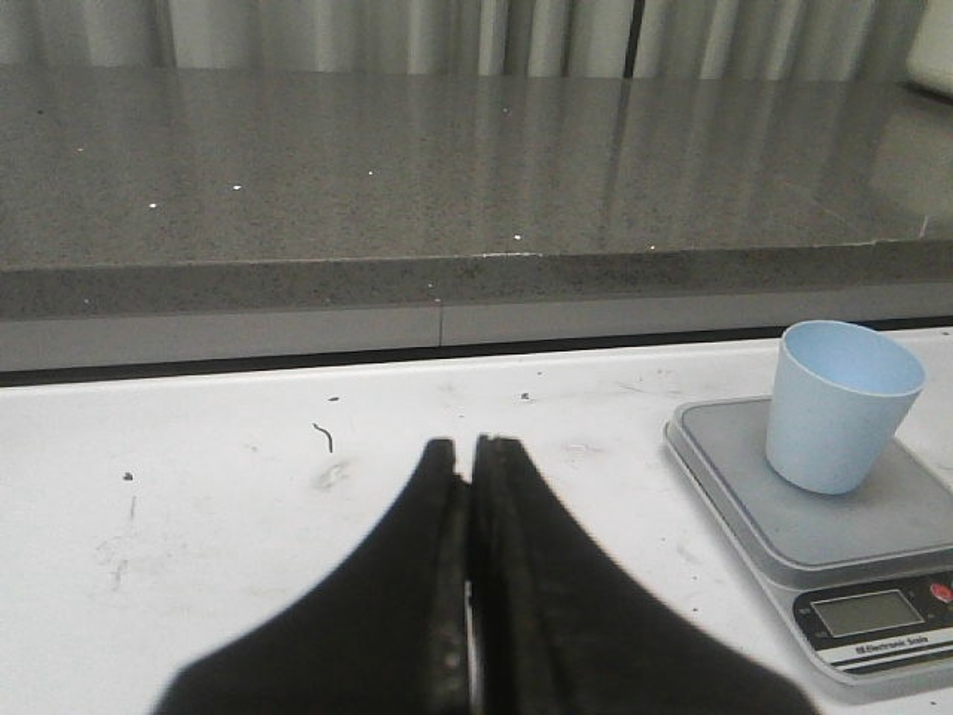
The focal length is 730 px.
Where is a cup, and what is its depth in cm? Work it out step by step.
Pixel: (819, 393)
Edge pixels: (830, 493), (858, 327)
Span in pixels = √((858 - 830)² + (493 - 327)²) = 168 px
True span ≈ 9.9 cm
Depth = focal length × true span / span in pixels = 730 × 9.9 / 168 = 43.0 cm
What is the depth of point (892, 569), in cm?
39.9
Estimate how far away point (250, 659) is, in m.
0.061
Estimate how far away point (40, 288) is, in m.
0.511
